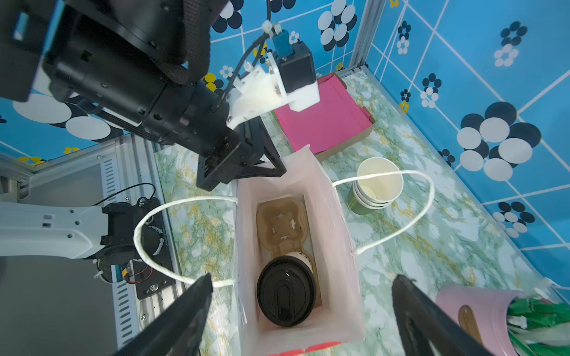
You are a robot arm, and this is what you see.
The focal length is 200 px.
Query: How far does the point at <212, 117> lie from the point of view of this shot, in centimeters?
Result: about 18.1 centimeters
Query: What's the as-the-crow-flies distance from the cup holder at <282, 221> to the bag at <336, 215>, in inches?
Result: about 10.4 inches
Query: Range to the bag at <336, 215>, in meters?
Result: about 0.229 meters
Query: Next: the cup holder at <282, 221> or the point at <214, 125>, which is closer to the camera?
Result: the point at <214, 125>
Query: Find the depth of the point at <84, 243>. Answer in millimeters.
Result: about 292 millimeters
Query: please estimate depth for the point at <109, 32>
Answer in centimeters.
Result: about 13.1 centimeters
